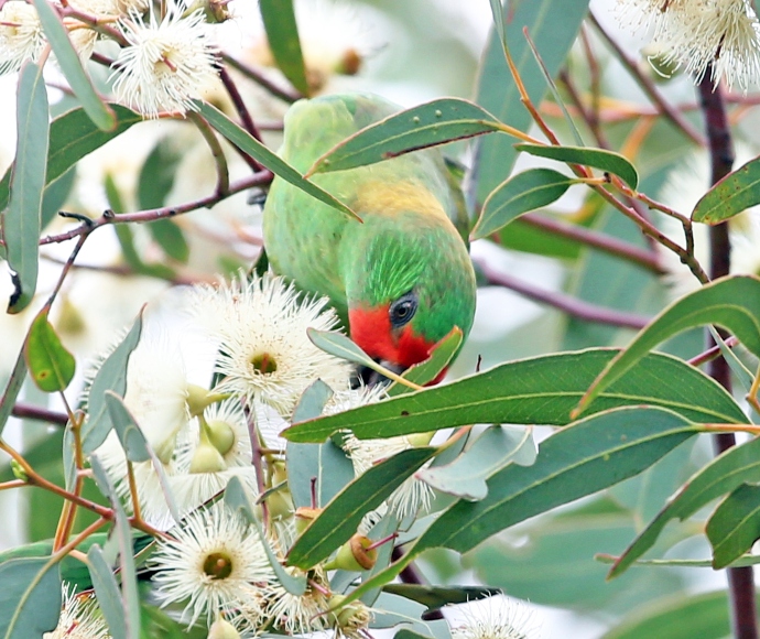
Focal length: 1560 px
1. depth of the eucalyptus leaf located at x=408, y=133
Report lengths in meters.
0.295 m
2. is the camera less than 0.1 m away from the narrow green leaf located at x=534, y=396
No
